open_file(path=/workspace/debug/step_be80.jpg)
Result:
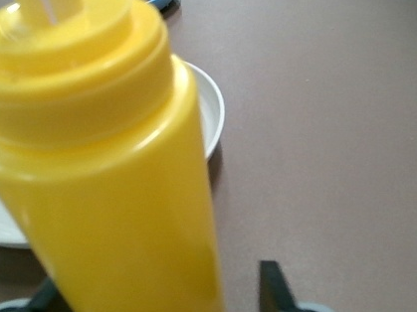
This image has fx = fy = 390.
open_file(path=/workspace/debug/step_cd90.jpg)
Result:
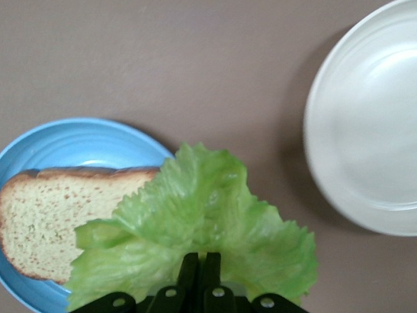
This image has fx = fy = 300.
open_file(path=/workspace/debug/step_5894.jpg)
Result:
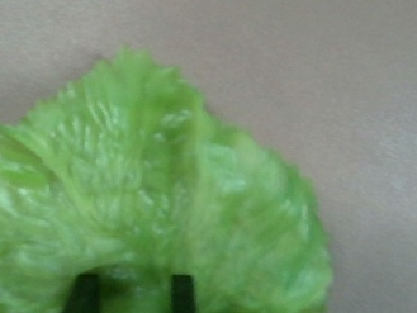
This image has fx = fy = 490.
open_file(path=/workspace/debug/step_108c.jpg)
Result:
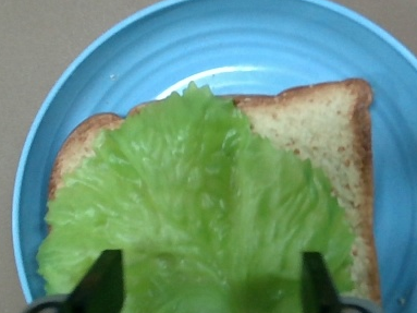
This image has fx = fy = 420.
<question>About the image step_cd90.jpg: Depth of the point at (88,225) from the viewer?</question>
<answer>6.2 inches</answer>
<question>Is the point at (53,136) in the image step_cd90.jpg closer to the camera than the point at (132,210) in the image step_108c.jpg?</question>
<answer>No</answer>
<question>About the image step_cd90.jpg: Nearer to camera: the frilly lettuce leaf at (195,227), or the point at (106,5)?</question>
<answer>The frilly lettuce leaf at (195,227)</answer>
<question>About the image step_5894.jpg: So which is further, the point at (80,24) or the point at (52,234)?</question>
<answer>The point at (80,24)</answer>
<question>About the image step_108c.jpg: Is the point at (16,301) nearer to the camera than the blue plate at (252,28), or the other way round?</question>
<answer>The blue plate at (252,28)</answer>
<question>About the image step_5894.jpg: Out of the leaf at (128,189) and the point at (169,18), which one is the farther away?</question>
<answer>The point at (169,18)</answer>
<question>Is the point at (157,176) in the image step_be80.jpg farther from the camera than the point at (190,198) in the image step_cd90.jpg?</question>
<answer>No</answer>
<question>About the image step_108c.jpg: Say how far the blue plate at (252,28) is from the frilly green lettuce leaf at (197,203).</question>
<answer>3.2 inches</answer>
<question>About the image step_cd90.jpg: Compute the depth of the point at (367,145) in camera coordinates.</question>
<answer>10.2 inches</answer>
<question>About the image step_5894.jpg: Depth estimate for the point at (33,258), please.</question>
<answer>5.4 inches</answer>
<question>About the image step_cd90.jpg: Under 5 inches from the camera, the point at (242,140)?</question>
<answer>No</answer>
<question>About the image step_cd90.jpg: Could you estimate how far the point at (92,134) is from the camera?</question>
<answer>10.3 inches</answer>
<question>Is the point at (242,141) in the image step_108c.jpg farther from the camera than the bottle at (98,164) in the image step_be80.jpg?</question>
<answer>Yes</answer>
